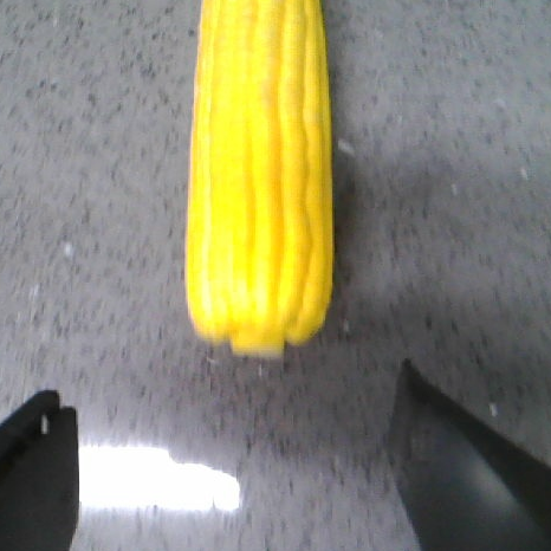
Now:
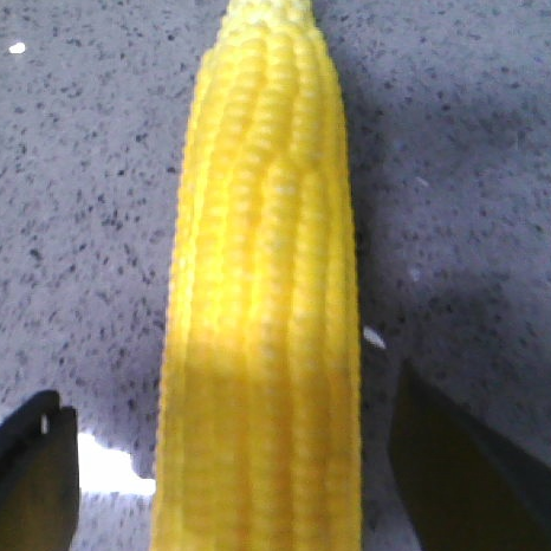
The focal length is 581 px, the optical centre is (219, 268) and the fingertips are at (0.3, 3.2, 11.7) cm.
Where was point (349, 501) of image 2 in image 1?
[324, 231]
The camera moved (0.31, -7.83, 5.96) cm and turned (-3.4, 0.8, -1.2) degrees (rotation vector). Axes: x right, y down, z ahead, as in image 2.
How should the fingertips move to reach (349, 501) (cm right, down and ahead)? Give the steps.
Match in image 1: (324, 231)
Lens distortion: small
Corrected for the turn = (324, 231) rotated by (3.4, -0.8, 1.2) degrees = (317, 198)
Shift in y = 198 − 501 = -303 px
Pixels from centre = 198 − 268 = -70 px
Depth = (focal length × move down − pixels from centre × move ahead) / shift = (581 × (-7.83) − (-70) × 5.96) / (-303) = (-4549.23 − (-417.2)) / (-303) = -4132.03 / (-303) = 13.6 cm
Right of the camera = (x − centre x) × depth / focal length = (349 − 219) × 13.6 / 581 = 3.0 cm
Down from the camera = (y − centre y) × depth / focal length = (501 − 268) × 13.6 / 581 = 5.5 cm
From the fingertips = (right, down, depth) − fingertips = (3.0, 5.5, 13.6) − (0.3, 3.2, 11.7) = (2.7, 2.3, 1.9) cm
Would closing now pinch that exact spot? no
